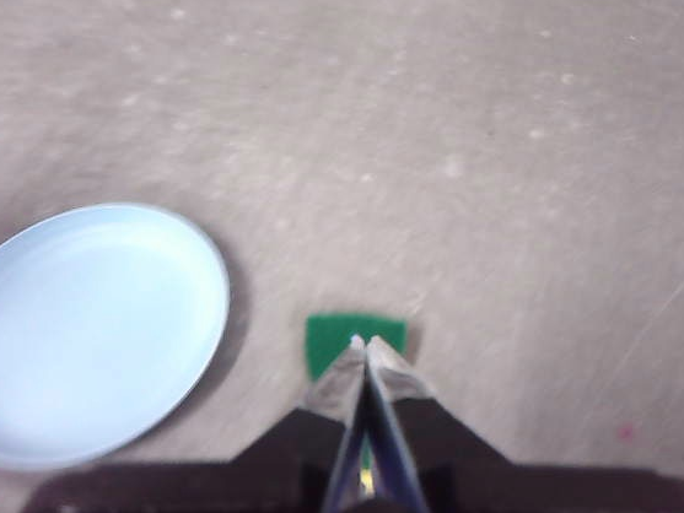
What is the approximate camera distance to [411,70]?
55.4 centimetres

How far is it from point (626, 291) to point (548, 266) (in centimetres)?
5.7

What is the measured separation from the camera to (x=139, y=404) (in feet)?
1.234

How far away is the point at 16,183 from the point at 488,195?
1.344 feet

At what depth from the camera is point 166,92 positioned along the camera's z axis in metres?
0.557

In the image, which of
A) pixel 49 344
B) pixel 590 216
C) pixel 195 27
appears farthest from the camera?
pixel 195 27

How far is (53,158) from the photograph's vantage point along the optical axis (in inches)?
20.26

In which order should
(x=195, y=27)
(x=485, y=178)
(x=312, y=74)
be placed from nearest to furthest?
(x=485, y=178)
(x=312, y=74)
(x=195, y=27)

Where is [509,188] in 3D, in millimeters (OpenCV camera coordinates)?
(141, -58, 462)

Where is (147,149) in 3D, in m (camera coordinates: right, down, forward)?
(-0.177, -0.098, 0.515)

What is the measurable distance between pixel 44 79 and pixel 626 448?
614 millimetres

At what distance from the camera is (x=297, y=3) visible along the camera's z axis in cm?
62.9

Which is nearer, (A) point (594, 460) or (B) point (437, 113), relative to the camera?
(A) point (594, 460)

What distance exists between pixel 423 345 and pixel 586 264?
0.143 meters

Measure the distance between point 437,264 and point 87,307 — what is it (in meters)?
0.264

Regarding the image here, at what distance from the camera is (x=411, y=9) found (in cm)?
61.1

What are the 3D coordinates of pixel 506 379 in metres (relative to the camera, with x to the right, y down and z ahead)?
(0.111, 0.083, 0.371)

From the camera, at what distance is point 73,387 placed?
1.269ft

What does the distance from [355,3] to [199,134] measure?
250mm

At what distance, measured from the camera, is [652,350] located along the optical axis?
0.374 m

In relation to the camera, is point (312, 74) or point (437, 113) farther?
point (312, 74)

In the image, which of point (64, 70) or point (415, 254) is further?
point (64, 70)

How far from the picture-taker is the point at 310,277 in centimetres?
42.7
